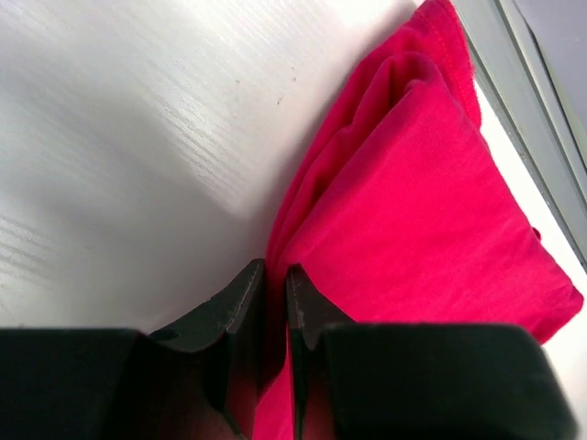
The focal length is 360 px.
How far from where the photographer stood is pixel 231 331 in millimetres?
75

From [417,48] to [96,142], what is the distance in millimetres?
136

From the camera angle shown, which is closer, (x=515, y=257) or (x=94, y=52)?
(x=94, y=52)

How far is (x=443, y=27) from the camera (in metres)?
0.158

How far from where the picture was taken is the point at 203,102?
0.130 meters

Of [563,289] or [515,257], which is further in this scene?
[563,289]

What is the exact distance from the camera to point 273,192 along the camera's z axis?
0.504 feet

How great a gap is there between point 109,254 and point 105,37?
0.072 metres

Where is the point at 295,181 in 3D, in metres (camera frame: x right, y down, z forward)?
(0.002, -0.019, 0.150)

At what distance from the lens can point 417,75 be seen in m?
0.154

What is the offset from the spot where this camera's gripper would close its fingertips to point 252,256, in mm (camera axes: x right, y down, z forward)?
(-11, -4, 8)

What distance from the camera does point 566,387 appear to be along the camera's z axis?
38.3 centimetres

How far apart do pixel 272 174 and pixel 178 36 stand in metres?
0.061

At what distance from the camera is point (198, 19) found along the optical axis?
0.398 ft

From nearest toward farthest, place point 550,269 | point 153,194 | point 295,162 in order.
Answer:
point 153,194 → point 295,162 → point 550,269

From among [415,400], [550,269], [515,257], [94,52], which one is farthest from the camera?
[550,269]

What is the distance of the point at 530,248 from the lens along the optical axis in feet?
0.763

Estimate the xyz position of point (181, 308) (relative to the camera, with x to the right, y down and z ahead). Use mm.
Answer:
(-45, 34, 148)

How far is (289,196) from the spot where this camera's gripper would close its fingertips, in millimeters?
29

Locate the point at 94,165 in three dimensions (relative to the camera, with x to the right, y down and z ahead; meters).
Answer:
(-0.065, -0.020, 0.119)

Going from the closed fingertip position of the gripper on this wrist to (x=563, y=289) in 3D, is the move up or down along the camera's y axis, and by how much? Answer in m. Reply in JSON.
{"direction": "down", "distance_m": 0.031}

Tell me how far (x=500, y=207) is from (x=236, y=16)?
0.174 m

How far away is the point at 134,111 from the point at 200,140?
0.024m

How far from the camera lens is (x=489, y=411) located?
0.098ft

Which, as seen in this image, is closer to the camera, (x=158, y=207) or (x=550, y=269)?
(x=158, y=207)

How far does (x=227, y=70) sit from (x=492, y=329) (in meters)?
0.124

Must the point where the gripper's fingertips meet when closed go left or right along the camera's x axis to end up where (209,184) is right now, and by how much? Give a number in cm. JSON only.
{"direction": "left", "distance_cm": 2.6}
